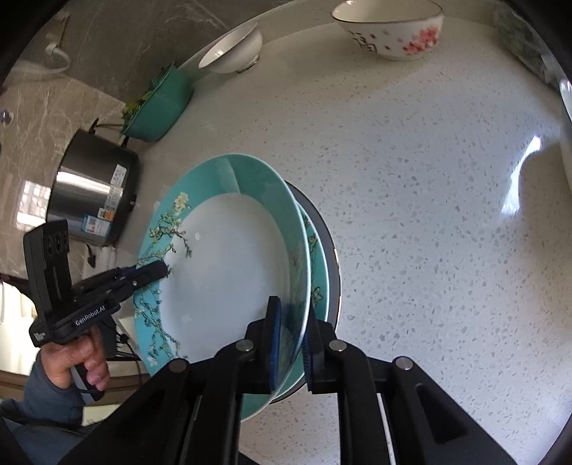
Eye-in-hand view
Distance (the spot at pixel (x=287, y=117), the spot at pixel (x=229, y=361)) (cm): 22.0
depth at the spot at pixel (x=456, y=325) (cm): 10.3
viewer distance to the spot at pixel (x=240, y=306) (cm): 14.9
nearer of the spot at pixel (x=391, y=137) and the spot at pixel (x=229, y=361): spot at pixel (x=229, y=361)
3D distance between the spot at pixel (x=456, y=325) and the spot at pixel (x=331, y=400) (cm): 10.9
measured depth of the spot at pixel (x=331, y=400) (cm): 13.9
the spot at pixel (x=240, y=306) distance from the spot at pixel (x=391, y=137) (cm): 17.2
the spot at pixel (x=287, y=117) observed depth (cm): 19.9
